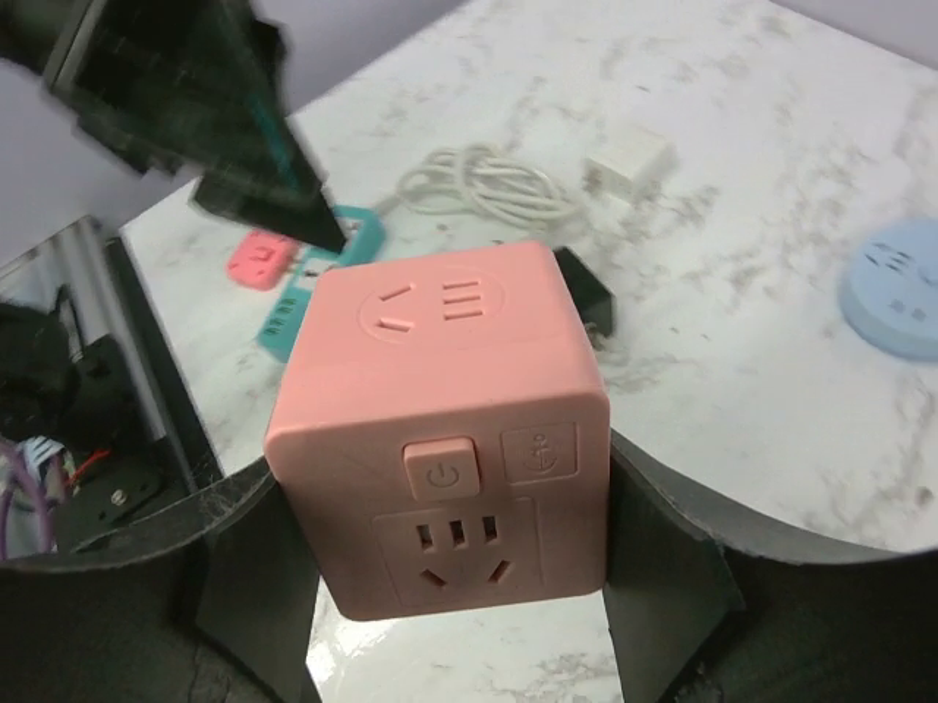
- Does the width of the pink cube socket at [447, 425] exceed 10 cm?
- no
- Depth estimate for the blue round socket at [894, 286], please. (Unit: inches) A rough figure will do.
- 15 in
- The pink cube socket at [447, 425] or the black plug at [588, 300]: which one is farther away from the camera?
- the black plug
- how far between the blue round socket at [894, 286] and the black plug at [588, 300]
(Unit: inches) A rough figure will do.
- 8 in
